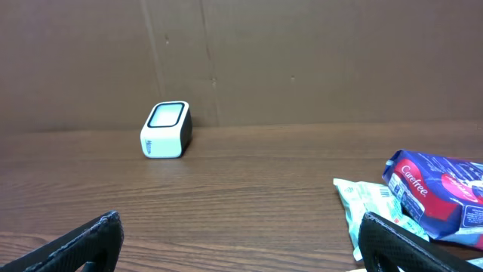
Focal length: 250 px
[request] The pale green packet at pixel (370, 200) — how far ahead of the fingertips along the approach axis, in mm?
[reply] Approx. 182 mm.
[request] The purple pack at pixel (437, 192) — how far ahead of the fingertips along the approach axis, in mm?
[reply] Approx. 134 mm.
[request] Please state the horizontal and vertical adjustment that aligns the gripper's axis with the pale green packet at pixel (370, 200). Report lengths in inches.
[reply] 6.7 in right, then 5.4 in down.
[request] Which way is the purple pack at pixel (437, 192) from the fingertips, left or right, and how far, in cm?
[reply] 20.5 cm right.
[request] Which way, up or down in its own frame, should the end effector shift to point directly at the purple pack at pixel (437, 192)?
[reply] Down.
